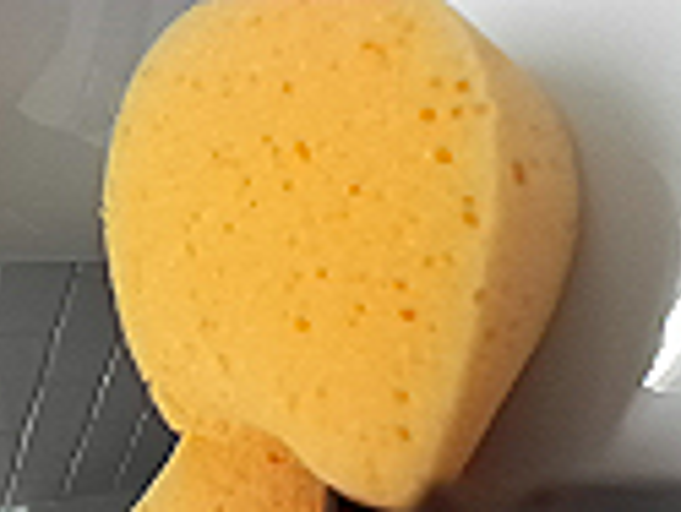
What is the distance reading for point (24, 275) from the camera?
0.489 meters

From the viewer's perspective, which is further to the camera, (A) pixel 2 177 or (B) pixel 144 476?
(B) pixel 144 476

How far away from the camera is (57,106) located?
0.869 feet

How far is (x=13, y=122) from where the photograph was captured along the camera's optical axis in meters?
0.255

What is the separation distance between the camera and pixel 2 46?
23.5 cm

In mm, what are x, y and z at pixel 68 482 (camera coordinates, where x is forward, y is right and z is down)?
(675, -411, 342)

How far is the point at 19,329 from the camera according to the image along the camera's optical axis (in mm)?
516

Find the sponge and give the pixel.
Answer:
(324, 258)

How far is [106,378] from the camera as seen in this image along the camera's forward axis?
2.059 ft

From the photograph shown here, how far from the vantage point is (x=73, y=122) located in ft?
0.901

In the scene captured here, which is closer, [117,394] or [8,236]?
[8,236]

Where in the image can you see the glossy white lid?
[651, 166]

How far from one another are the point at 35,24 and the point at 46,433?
0.571 meters

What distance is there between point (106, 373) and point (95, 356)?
0.119ft

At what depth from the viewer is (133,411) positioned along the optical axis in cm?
68.7

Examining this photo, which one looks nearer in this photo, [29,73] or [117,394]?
[29,73]

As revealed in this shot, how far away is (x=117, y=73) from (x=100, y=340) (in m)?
0.425

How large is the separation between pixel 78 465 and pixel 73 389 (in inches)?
6.14

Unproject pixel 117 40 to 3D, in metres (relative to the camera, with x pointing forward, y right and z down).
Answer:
(0.269, -0.132, -0.127)
